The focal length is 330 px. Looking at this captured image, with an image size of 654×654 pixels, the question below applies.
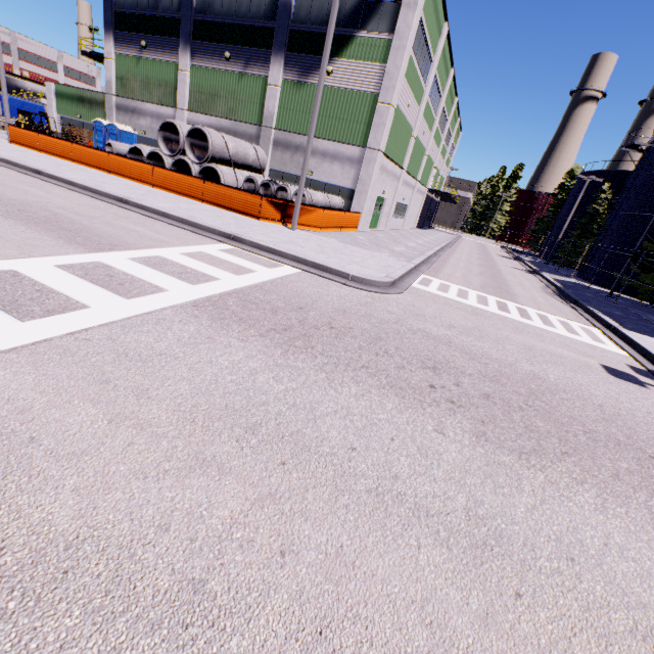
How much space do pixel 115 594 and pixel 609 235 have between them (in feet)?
126

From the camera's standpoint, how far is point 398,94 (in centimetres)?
1995

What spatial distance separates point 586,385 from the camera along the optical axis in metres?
6.52

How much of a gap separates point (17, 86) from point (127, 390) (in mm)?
97871

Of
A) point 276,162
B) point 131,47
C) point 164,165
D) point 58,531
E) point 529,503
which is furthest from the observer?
point 131,47

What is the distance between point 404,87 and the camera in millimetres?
21109

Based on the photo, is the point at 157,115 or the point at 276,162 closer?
the point at 276,162

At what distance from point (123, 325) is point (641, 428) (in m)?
8.19

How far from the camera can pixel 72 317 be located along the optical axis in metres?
4.41

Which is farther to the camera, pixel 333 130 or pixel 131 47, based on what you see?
pixel 131 47

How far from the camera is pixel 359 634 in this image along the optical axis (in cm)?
196

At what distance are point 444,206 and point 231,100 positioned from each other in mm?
65289

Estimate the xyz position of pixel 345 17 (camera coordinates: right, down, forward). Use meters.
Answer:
(1.14, -18.61, 19.69)

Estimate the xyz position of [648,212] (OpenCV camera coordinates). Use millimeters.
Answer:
(24924, -8915, 25359)

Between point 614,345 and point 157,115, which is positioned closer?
point 614,345

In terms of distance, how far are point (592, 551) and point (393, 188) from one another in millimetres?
28585

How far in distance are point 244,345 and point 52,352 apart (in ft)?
7.17

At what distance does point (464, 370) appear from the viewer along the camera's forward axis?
5.83 metres

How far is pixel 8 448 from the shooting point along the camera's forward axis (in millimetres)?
2518

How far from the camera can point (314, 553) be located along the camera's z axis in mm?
2332

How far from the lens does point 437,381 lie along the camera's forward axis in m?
5.19

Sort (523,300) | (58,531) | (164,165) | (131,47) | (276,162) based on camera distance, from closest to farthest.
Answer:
(58,531) < (523,300) < (164,165) < (276,162) < (131,47)

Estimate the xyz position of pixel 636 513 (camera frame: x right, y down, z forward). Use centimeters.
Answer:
(330, 199, 349)
